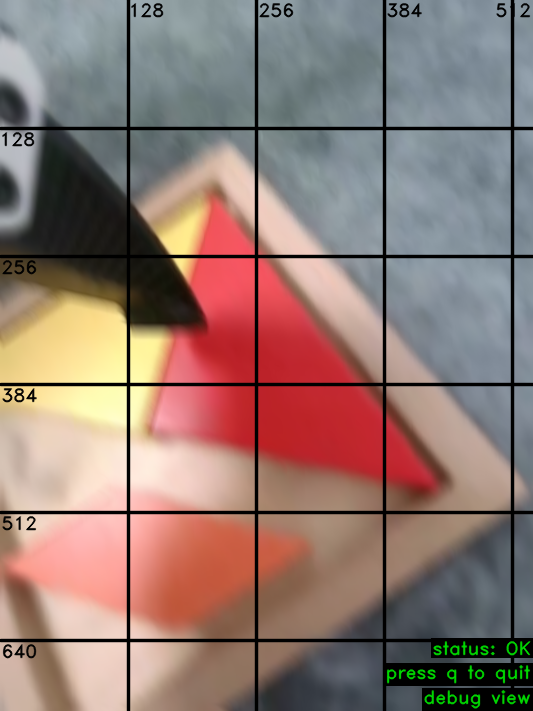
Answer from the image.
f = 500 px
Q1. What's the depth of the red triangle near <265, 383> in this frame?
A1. The red triangle near <265, 383> sits about 129 millimetres away.

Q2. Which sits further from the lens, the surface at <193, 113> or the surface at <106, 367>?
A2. The surface at <193, 113>, I'd say.

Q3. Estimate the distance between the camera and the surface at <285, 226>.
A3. The camera is 142 millimetres from the surface at <285, 226>.

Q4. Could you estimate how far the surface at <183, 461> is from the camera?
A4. The depth is 132 millimetres.

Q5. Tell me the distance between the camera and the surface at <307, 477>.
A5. About 122 millimetres.

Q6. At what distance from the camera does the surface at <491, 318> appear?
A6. I'd say 125 millimetres.

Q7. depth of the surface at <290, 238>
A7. 140 millimetres from the camera.

